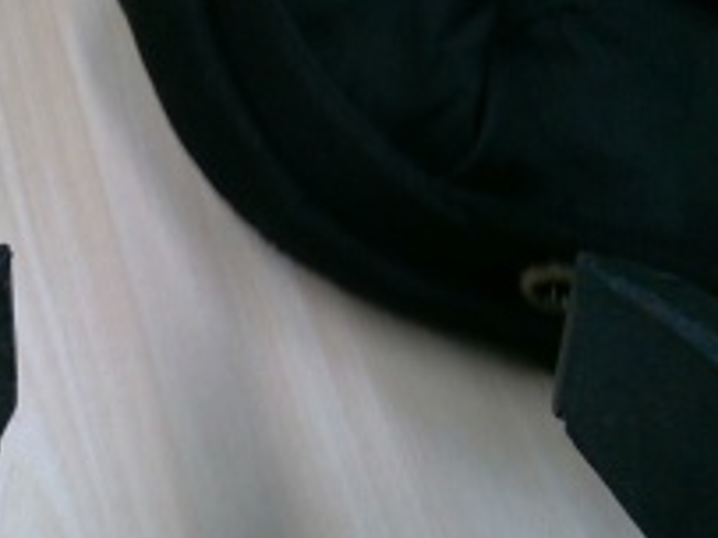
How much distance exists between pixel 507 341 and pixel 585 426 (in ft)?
0.317

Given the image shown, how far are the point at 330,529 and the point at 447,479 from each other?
0.098 feet

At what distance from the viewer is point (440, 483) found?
18.7cm

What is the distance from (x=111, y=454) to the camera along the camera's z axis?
177 millimetres

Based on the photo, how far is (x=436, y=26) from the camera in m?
0.181

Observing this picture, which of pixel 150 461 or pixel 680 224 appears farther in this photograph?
pixel 680 224

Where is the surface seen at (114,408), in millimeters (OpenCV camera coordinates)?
(-59, 34, 181)

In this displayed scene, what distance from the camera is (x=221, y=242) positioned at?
8.06 inches

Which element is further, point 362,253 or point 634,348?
point 362,253

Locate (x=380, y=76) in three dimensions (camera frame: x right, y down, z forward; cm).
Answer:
(0.4, -4.4, 17.7)

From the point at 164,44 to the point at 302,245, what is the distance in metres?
0.061

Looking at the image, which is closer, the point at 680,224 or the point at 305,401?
the point at 305,401

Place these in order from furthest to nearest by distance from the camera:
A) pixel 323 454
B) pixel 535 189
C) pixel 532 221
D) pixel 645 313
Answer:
pixel 535 189 → pixel 323 454 → pixel 532 221 → pixel 645 313

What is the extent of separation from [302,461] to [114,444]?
4.5 centimetres

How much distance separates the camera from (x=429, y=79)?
17.7cm

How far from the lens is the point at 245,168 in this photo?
0.597ft

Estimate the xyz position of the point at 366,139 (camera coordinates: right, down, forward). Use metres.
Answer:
(0.001, -0.027, 0.161)

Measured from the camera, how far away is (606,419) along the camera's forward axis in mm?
98

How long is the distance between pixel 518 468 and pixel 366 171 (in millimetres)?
80

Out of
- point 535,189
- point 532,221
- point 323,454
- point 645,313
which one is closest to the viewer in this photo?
point 645,313

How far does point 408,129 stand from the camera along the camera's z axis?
0.175 m

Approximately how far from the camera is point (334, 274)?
19.5 centimetres

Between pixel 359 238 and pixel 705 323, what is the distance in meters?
0.101
